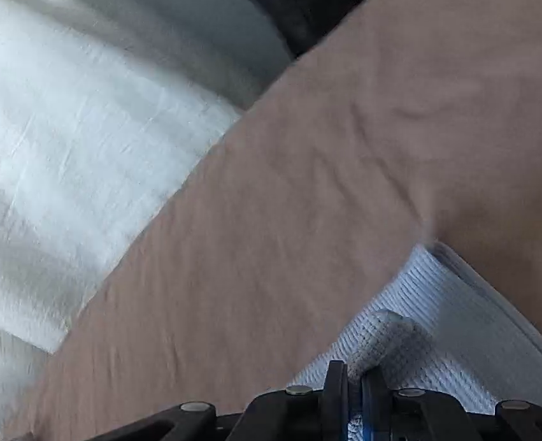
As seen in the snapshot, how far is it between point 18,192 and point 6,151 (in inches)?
2.59

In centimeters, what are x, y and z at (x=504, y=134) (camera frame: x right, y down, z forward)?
(10.8, -4.3, 20.5)

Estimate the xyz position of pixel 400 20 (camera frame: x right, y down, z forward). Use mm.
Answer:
(85, -142, 307)

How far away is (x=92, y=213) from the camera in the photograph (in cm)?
68.8

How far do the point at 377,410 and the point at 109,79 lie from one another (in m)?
0.628

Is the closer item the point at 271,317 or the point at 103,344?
the point at 271,317

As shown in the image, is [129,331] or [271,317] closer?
[271,317]

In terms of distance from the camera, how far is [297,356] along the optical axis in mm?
223

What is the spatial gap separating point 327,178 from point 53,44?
1.709 ft

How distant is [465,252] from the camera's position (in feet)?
0.620

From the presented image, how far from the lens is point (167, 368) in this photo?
0.293 metres

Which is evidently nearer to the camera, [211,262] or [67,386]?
[211,262]

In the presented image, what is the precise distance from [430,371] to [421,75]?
0.596 ft

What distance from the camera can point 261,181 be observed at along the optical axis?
31.9cm

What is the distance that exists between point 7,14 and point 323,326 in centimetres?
63.8

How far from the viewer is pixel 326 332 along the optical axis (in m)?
0.219

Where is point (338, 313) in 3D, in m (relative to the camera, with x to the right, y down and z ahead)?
(0.031, 0.043, 0.220)

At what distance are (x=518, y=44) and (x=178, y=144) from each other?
513 mm

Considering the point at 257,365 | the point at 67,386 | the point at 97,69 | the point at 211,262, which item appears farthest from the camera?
the point at 97,69

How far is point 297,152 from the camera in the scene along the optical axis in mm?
308

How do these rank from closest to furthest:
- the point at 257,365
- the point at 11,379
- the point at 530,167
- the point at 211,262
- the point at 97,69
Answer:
the point at 530,167 → the point at 257,365 → the point at 211,262 → the point at 97,69 → the point at 11,379

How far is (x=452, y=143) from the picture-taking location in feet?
0.734

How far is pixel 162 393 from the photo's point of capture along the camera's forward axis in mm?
285
